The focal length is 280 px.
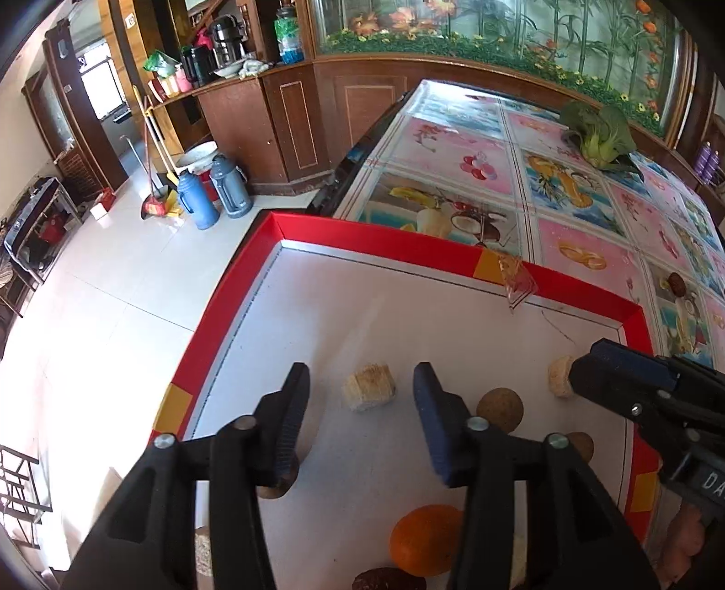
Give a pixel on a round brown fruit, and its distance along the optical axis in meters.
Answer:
[499,409], 0.099 meters

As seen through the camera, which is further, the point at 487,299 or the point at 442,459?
the point at 487,299

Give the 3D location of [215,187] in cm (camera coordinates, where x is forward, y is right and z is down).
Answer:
(121.8, -74.5, -55.0)

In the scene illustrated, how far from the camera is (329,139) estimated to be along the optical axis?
1228 millimetres

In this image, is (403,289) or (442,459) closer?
(442,459)

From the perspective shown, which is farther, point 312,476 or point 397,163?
point 397,163

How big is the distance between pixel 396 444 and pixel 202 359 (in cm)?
9.8

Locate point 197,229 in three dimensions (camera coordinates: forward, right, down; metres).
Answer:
(1.359, -0.929, -0.372)

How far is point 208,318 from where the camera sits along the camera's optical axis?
12.0cm

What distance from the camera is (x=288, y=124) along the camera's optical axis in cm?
109.2

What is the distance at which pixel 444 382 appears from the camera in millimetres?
125

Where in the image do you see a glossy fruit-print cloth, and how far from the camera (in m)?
(569, 227), 0.194 m

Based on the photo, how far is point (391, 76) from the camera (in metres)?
0.879

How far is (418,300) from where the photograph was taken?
0.491 ft

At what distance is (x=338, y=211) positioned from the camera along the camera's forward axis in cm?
19.8

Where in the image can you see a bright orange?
(427, 538)

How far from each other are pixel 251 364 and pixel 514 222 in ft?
0.694

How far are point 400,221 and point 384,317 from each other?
81mm

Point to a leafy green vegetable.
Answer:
(601,133)

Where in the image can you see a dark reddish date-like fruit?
(388, 582)

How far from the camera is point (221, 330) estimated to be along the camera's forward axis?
12.9cm
